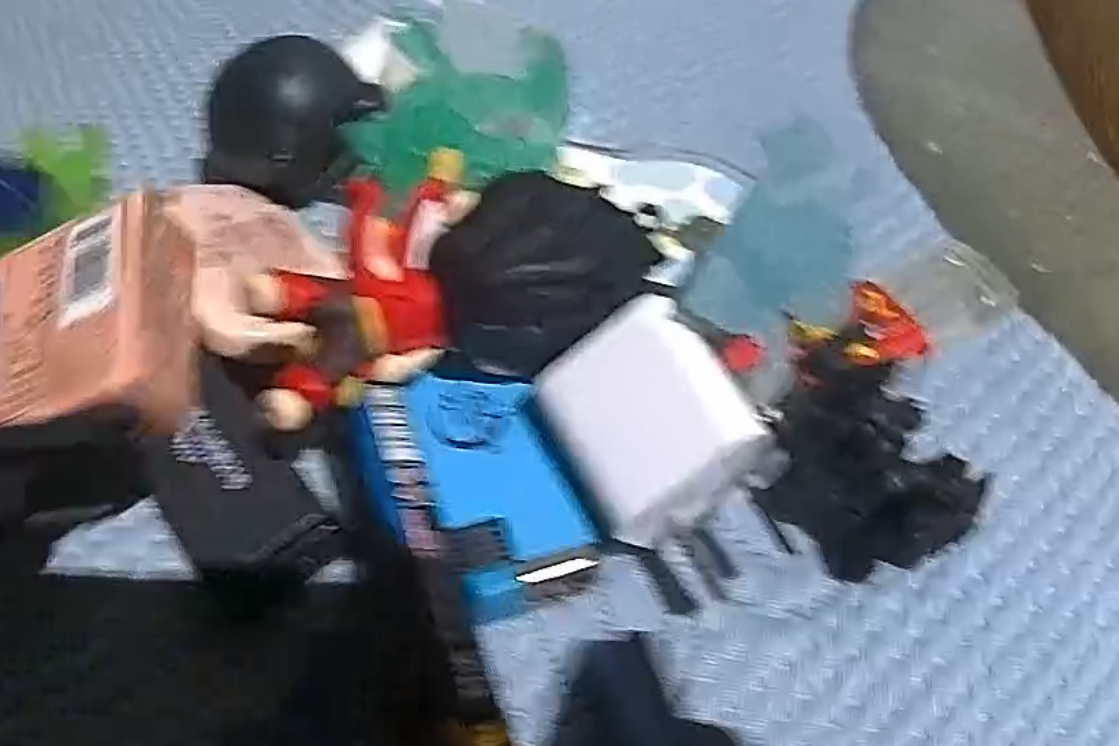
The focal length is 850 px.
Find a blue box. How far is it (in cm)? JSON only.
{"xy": [491, 472], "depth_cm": 13.3}
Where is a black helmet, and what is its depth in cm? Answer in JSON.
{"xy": [286, 116], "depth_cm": 16.7}
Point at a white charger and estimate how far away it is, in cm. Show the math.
Position in the image: (655, 431)
Opposite edges: (579, 475), (726, 366)
Span in the image = √((726 − 579)² + (475 − 366)²) = 183 px
Actual span ≈ 2.7 cm
Depth = focal length × actual span ÷ span in the image = 850 × 2.7 ÷ 183 = 12.5 cm
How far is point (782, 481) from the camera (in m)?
0.13
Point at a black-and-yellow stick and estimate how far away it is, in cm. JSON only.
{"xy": [463, 690], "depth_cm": 10.5}
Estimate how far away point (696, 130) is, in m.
0.20
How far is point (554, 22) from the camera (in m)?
0.23
